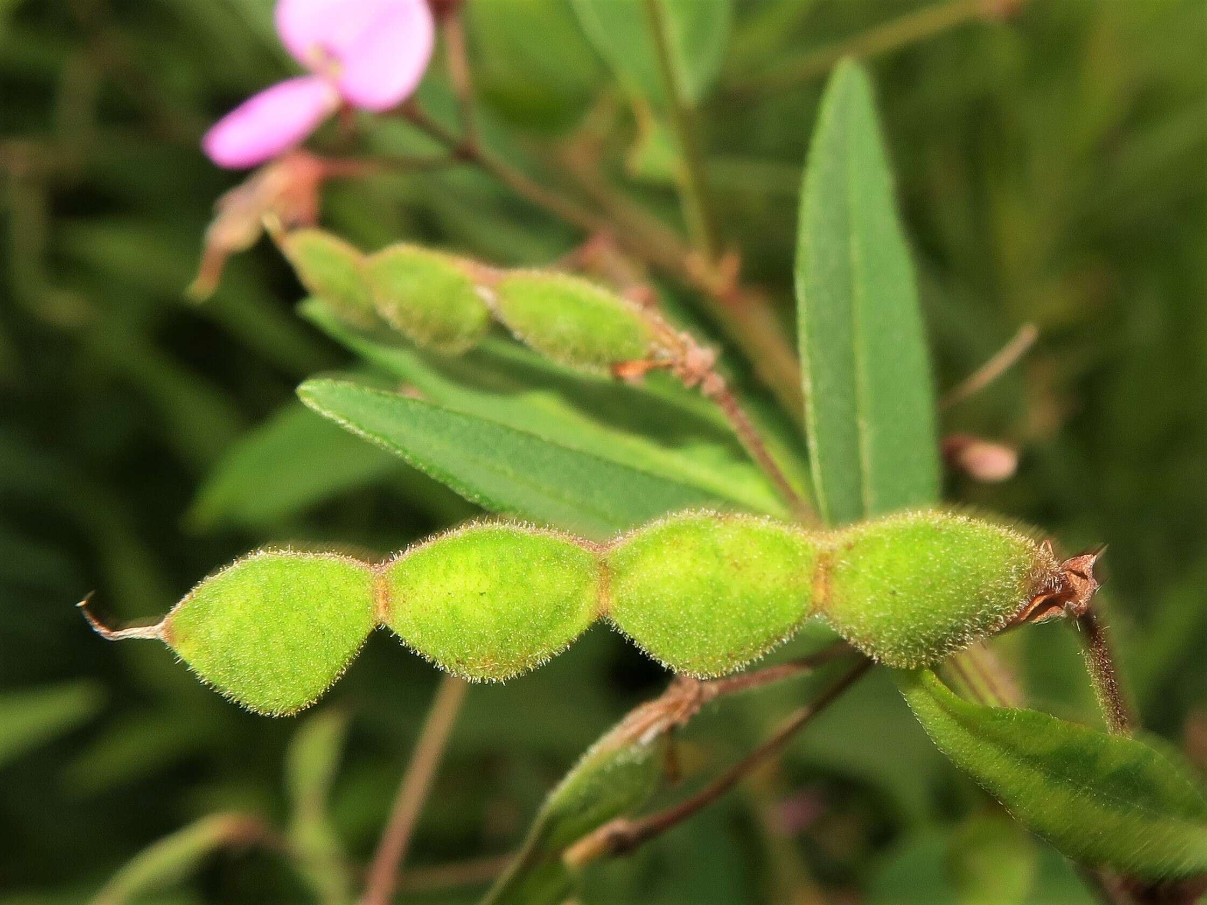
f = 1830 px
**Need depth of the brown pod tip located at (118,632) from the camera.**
About 4.9cm

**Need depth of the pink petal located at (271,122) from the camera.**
About 6.6cm

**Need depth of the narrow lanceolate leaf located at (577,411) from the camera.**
About 6.3cm

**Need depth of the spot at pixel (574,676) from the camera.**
About 10.1cm

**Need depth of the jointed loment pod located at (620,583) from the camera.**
About 4.9cm

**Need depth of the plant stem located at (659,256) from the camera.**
About 7.8cm

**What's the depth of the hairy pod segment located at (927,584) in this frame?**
About 4.7cm

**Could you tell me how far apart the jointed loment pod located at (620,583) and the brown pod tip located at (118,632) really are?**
About 1.3cm

